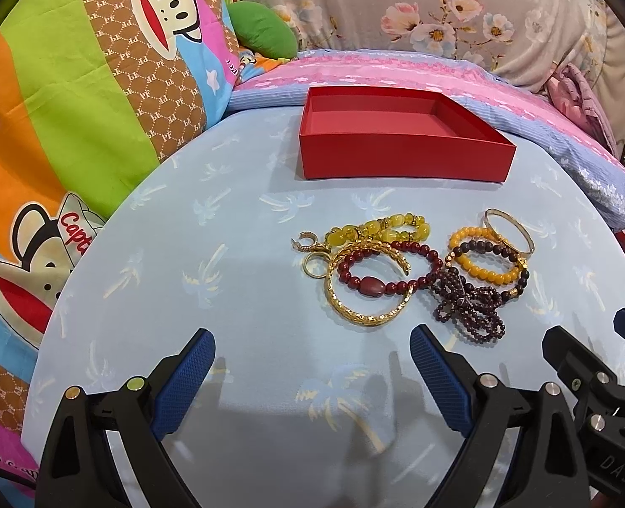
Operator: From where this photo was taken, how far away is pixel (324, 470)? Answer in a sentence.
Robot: The depth of pixel (324, 470) is 9.3 cm.
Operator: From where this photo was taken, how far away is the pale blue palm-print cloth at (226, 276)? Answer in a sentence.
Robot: The depth of the pale blue palm-print cloth at (226, 276) is 18.2 cm.
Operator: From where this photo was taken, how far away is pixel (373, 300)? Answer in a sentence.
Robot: The depth of pixel (373, 300) is 16.1 cm.
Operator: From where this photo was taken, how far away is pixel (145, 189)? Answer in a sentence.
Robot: The depth of pixel (145, 189) is 27.2 cm.
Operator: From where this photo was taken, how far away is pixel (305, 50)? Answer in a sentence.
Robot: The depth of pixel (305, 50) is 93.0 cm.
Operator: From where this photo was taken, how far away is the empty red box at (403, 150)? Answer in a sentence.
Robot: The depth of the empty red box at (403, 150) is 22.4 cm.
